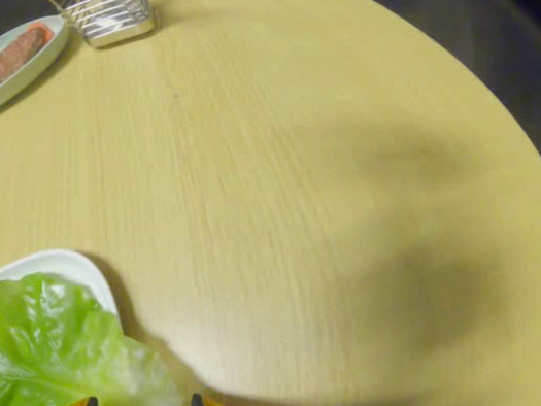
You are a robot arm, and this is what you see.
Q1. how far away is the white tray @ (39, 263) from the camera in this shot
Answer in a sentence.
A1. The z-distance from the camera to the white tray @ (39, 263) is 17.1 centimetres.

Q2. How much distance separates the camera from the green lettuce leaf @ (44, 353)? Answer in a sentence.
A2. The green lettuce leaf @ (44, 353) appears at a camera distance of 13.2 centimetres.

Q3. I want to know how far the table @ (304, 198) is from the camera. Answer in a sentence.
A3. The distance from the camera to the table @ (304, 198) is 19.8 centimetres.

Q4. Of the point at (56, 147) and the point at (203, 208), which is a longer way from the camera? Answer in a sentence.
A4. As for the point at (56, 147) and the point at (203, 208), the farther away is the point at (56, 147).

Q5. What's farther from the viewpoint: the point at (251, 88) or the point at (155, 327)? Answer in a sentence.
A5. When the point at (251, 88) and the point at (155, 327) are compared by camera distance, the farther is the point at (251, 88).

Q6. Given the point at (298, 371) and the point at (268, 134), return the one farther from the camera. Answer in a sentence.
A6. As for the point at (298, 371) and the point at (268, 134), the farther away is the point at (268, 134).

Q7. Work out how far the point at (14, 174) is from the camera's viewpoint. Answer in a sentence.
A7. The point at (14, 174) lies at roughly 22.4 centimetres from the camera.

